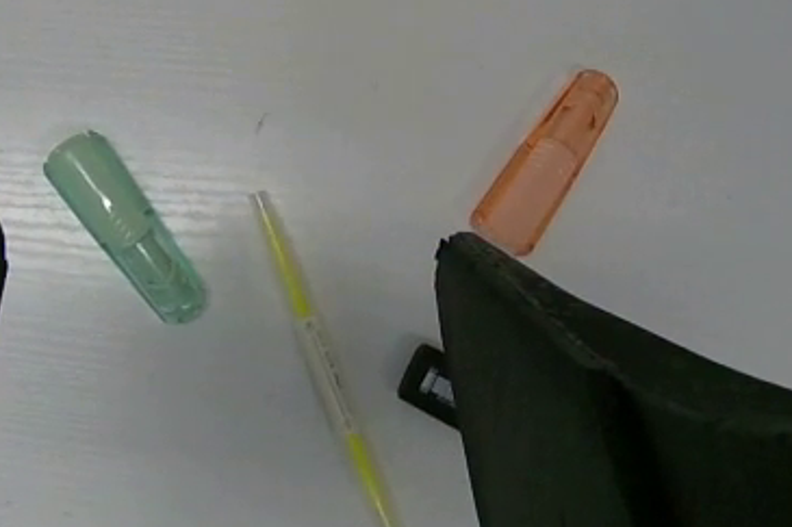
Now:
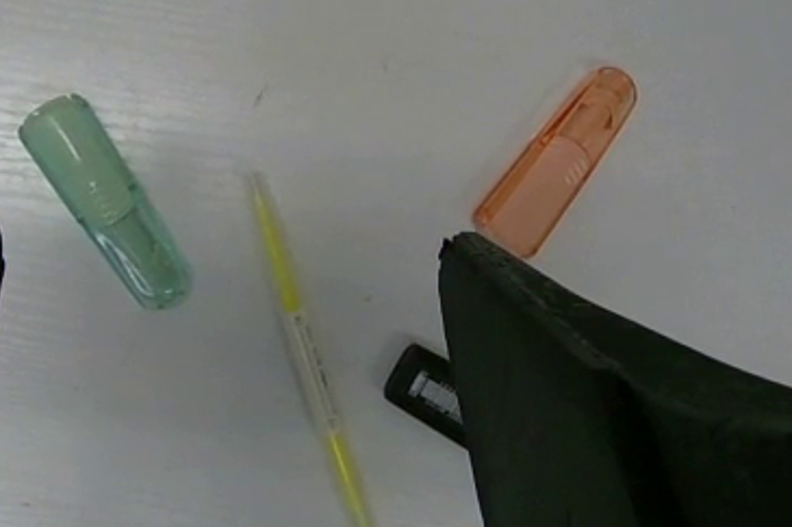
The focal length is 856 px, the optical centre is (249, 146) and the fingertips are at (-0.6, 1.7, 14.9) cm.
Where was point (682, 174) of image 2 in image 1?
[670, 168]
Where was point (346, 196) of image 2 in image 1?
[347, 209]
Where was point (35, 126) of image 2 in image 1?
[57, 162]
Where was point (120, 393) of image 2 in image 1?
[147, 405]
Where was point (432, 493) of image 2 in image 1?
[454, 487]
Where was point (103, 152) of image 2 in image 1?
[118, 182]
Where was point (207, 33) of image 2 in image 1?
[209, 68]
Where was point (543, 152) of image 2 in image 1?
[531, 154]
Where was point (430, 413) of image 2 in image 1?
[443, 409]
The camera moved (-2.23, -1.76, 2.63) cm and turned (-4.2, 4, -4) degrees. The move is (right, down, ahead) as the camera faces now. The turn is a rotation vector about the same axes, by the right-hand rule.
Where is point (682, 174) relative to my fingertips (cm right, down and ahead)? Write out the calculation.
Match in image 1: (670, 168)
Lens distortion: small
With the camera's turn undone = (670, 168) rotated by (4.2, -4, 4) degrees = (598, 132)
Parallax in x = 598 - 682 = -84 px
Pixels from centre = 598 - 249 = 349 px
Depth = (focal length · move right - pixels from centre · move ahead) / parallax = (856 · (-2.23) - 349 · 2.63) / (-84) = (-1908.88 - 917.87) / (-84) = -2826.75 / (-84) = 33.7 cm
Right of the camera ≈ 17.2 cm
Down from the camera ≈ 1.1 cm
From the fingertips = (right, down, depth) - fingertips = (17.2, 1.1, 33.7) - (-0.6, 1.7, 14.9) = (17.8, -0.6, 18.8) cm
Between the fingers? no
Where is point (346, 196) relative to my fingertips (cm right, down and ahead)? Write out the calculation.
Match in image 1: (347, 209)
Lens distortion: small
With the camera's turn undone = (347, 209) rotated by (4.2, -4, 4) degrees = (284, 151)
Parallax in x = 284 - 346 = -62 px
Pixels from centre = 284 - 249 = 35 px
Depth = (focal length · move right - pixels from centre · move ahead) / parallax = (856 · (-2.23) - 35 · 2.63) / (-62) = (-1908.88 - 92.05) / (-62) = -2000.93 / (-62) = 32.3 cm
Right of the camera = (x - centre x) · depth / focal length = (346 - 249) · 32.3 / 856 = 3.7 cm
Down from the camera = (y - centre y) · depth / focal length = (196 - 146) · 32.3 / 856 = 1.9 cm
From the fingertips = (right, down, depth) - fingertips = (3.7, 1.9, 32.3) - (-0.6, 1.7, 14.9) = (4.3, 0.2, 17.4) cm
Between the fingers? no
